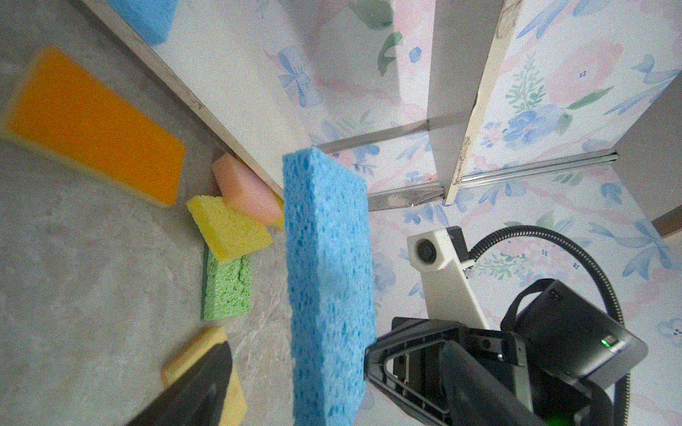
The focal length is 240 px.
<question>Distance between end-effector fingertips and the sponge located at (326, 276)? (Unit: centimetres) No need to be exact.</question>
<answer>3 centimeters</answer>
